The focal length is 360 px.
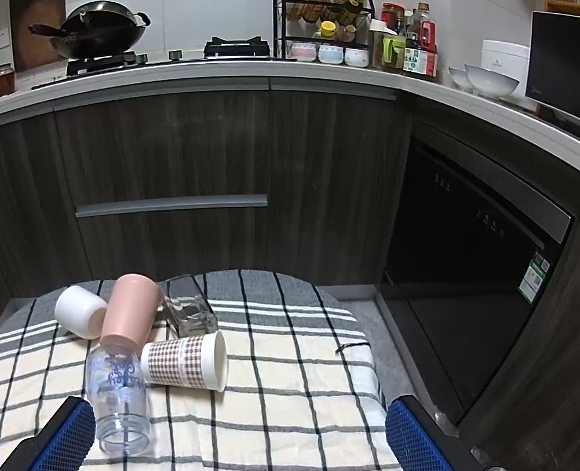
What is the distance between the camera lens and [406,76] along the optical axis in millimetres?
993

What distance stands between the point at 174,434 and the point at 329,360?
0.738ft

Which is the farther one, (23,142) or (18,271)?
(18,271)

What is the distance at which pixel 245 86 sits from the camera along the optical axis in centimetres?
88.2

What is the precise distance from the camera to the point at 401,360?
3.413ft

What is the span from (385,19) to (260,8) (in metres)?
0.487

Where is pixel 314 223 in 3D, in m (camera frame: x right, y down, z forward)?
(0.076, -0.037, 1.115)

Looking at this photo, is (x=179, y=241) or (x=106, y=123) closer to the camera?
(x=106, y=123)

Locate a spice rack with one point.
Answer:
[319, 25]

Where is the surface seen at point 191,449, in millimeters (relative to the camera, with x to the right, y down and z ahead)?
(-102, 229, 324)

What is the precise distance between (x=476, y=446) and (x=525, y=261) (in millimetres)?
416

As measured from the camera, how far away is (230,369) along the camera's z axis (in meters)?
0.431

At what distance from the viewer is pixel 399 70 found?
3.348 feet

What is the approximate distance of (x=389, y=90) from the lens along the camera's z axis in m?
0.938

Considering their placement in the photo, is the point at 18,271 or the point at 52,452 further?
the point at 18,271

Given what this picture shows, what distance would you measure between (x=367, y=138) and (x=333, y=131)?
0.105 m

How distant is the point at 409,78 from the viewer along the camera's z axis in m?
0.885

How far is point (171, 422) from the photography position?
35.3 cm
